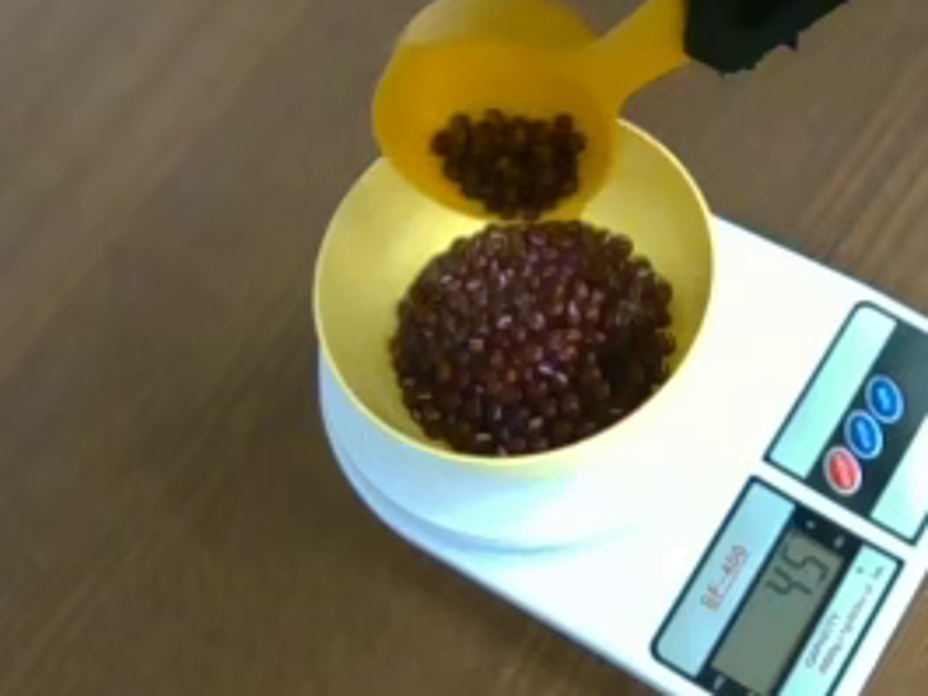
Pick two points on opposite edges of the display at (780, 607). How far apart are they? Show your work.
True size ≈ 5.1 cm
Edge pixels: (739, 680), (817, 543)
Size in the image = sqrt((817 - 739)^2 + (680 - 543)^2) = 158 px
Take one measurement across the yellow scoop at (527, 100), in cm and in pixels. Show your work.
True size ≈ 6.5 cm
Edge pixels: (376, 104), (624, 99)
Size in the image = sqrt((624 - 376)^2 + (104 - 99)^2) = 248 px
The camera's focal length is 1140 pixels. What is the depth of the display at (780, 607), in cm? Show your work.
Depth = focal length * true size / size in the image = 1140 * 5.1 / 158 = 36.8 cm
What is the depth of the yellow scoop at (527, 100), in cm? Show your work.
Depth = focal length * true size / size in the image = 1140 * 6.5 / 248 = 29.9 cm
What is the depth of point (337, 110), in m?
0.464
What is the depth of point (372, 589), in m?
0.395
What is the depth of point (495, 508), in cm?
35.3
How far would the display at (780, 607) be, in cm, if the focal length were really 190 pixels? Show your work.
Depth = focal length * true size / size in the image = 190 * 5.1 / 158 = 6.1 cm
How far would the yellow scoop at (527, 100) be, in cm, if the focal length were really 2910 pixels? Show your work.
Depth = focal length * true size / size in the image = 2910 * 6.5 / 248 = 76.3 cm
